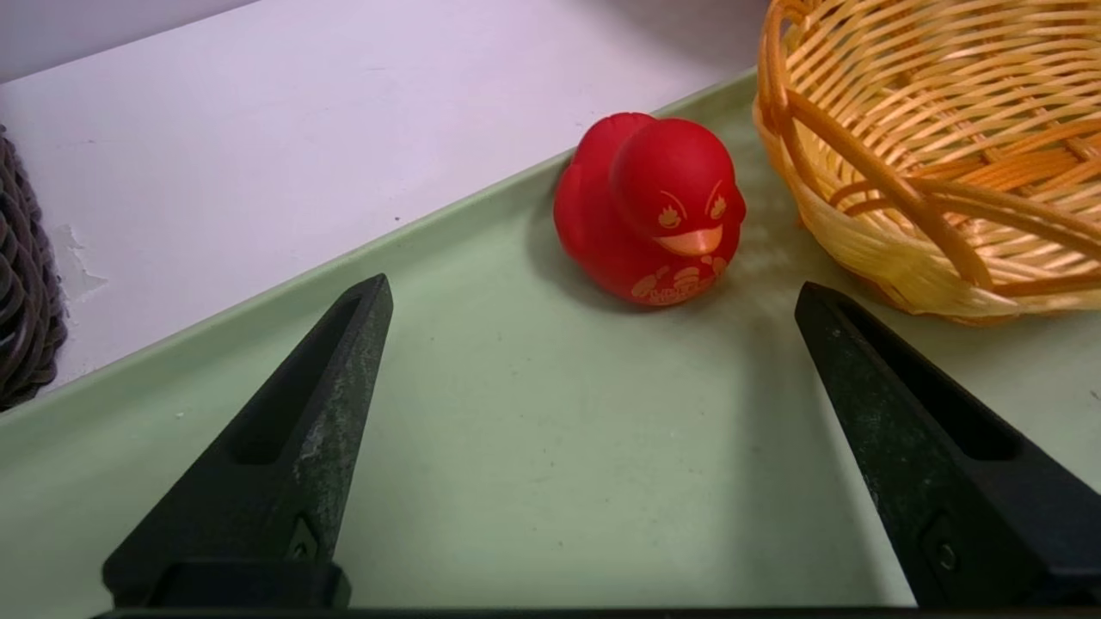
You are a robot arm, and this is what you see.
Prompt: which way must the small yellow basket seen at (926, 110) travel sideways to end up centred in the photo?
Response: left

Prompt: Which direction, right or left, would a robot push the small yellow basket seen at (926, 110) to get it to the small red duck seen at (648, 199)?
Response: left

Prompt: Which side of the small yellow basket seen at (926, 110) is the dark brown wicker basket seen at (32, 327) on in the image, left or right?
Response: left

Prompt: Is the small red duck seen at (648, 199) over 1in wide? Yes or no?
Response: yes

